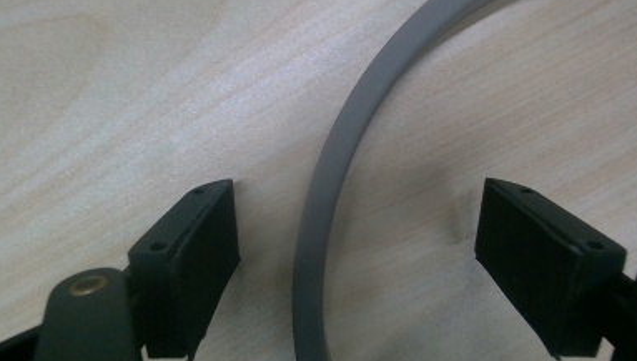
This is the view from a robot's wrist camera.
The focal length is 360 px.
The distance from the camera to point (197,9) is 0.101 metres.
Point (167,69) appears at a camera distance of 0.101 metres.
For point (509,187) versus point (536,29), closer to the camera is point (509,187).
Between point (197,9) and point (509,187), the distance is 0.095 metres.
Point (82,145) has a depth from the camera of 0.100 metres.
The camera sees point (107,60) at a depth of 0.100 metres.
